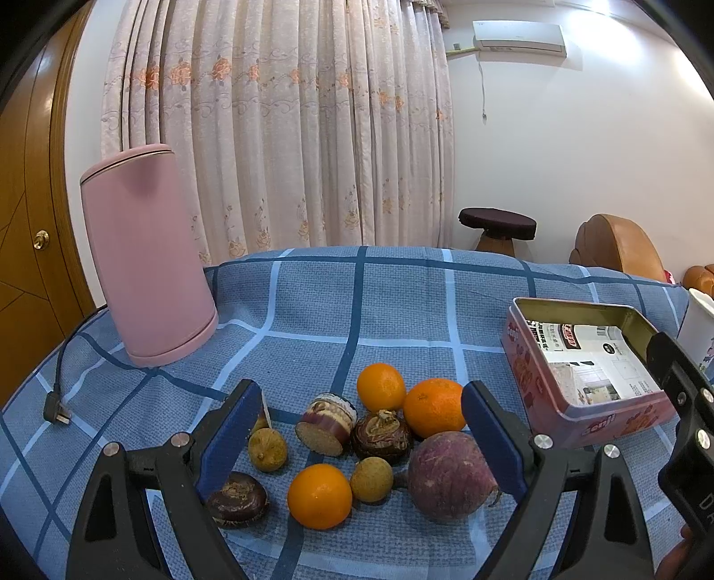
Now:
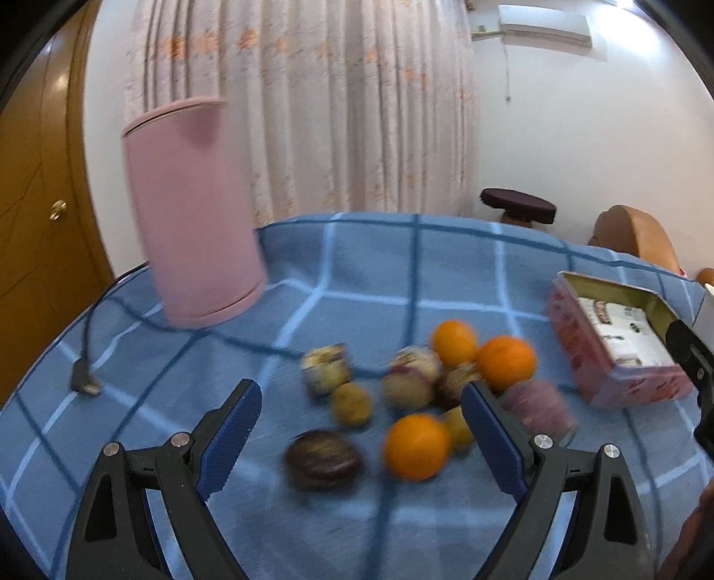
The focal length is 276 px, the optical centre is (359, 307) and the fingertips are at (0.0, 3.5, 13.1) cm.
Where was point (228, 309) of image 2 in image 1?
[179, 349]
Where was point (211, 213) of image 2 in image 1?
[156, 260]
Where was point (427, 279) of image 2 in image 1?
[370, 315]
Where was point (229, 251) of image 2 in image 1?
[175, 294]
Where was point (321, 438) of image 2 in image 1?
[233, 479]
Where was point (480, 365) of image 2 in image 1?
[405, 412]
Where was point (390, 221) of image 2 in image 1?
[336, 256]
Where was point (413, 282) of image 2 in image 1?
[354, 319]
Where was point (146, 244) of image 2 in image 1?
[103, 288]
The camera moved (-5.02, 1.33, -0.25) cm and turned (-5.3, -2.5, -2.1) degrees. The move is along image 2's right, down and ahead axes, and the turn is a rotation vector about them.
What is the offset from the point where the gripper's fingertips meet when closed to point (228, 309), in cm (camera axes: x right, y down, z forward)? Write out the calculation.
Same point in image 1: (179, 349)
Lens distortion: too large to triangulate
Depth ≈ 26.2 cm
Right of the camera ≈ -13.5 cm
Down from the camera ≈ 0.3 cm
Offset = (right, down, depth) - fingertips = (-13.5, 0.3, 26.2) - (0.0, 3.5, 13.1) = (-13.5, -3.2, 13.1) cm
Between the fingers? no
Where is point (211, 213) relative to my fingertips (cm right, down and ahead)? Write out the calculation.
Same point in image 1: (156, 260)
Lens distortion: too large to triangulate
Depth ≈ 21.7 cm
Right of the camera ≈ -13.7 cm
Down from the camera ≈ -8.7 cm
Offset = (right, down, depth) - fingertips = (-13.7, -8.7, 21.7) - (0.0, 3.5, 13.1) = (-13.7, -12.2, 8.6) cm
Between the fingers? no
